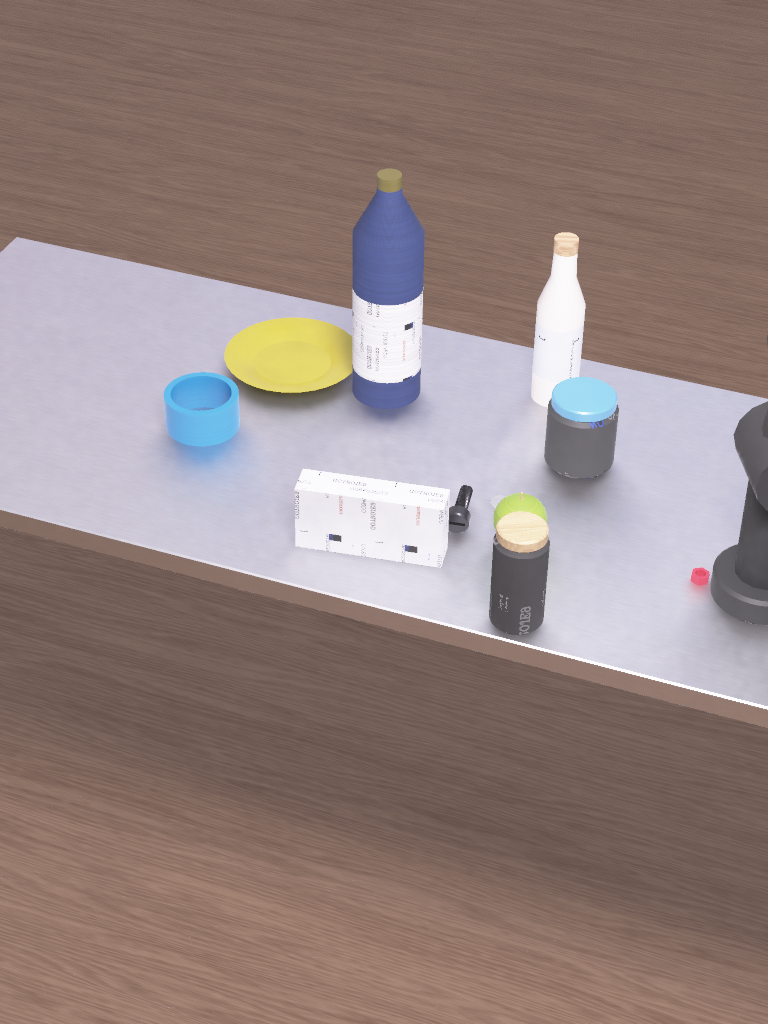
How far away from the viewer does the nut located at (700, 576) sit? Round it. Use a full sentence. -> In camera coordinates, the nut located at (700, 576) has a depth of 220 cm.
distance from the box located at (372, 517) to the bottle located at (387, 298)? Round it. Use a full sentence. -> Between the box located at (372, 517) and the bottle located at (387, 298), the distance is 32 cm.
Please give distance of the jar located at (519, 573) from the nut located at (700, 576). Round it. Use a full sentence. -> A string stretched from the jar located at (519, 573) to the nut located at (700, 576) would measure 26 cm.
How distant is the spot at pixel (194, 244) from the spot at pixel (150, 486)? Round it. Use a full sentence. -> The vector from the spot at pixel (150, 486) to the spot at pixel (194, 244) has a length of 213 cm.
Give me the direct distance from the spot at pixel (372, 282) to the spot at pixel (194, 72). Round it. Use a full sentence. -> A straight line from the spot at pixel (372, 282) to the spot at pixel (194, 72) would be 290 cm long.
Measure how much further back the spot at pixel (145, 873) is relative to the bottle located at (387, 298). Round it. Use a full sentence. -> Relative to the bottle located at (387, 298), the spot at pixel (145, 873) is further back by 55 cm.
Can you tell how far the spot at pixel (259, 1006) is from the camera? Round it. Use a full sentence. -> The camera sees the spot at pixel (259, 1006) at a depth of 272 cm.
